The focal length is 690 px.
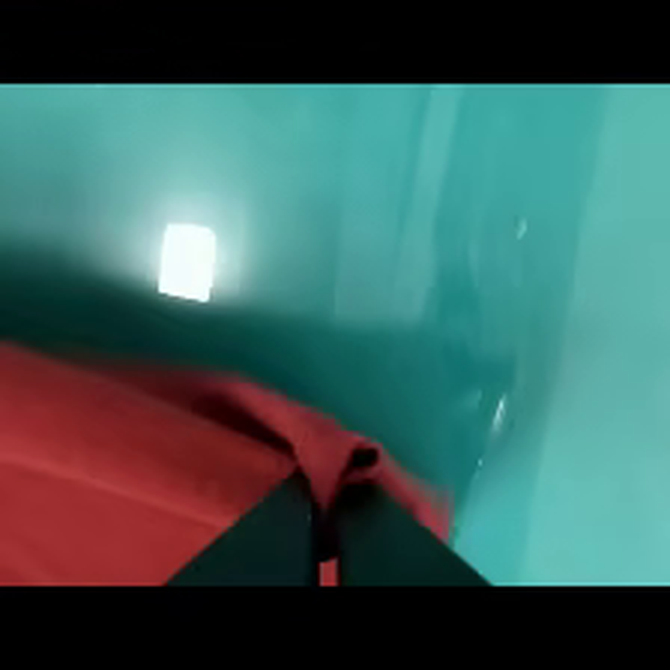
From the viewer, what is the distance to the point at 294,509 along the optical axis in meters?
0.134

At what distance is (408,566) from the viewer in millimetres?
109

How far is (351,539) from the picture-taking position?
121mm

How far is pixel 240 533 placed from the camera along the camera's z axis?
123 millimetres

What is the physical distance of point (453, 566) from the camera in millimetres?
109

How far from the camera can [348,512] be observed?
132 millimetres

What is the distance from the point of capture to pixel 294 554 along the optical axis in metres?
0.116

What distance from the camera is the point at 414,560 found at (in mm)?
111
